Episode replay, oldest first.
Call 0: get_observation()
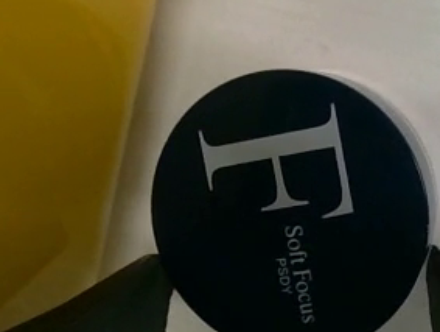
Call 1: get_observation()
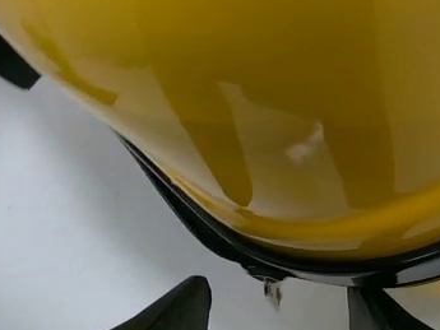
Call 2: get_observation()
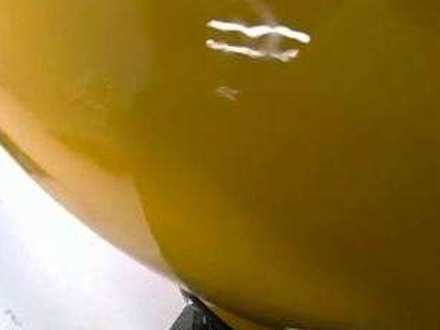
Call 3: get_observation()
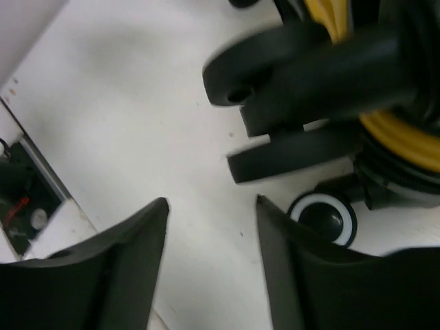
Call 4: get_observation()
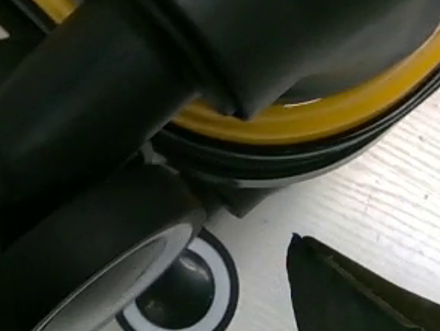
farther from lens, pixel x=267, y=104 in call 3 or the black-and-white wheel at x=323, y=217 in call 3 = the black-and-white wheel at x=323, y=217 in call 3
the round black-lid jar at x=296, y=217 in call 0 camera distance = 0.133 metres
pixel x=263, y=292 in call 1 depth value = 0.259 metres
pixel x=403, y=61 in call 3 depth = 0.072 metres
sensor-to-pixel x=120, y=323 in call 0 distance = 0.116 metres
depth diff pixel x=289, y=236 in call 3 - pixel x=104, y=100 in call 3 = -0.344 metres
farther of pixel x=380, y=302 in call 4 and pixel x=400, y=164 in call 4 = pixel x=400, y=164 in call 4
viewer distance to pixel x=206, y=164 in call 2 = 0.070 metres
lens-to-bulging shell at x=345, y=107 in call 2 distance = 0.060 metres
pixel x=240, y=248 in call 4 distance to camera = 0.290 metres
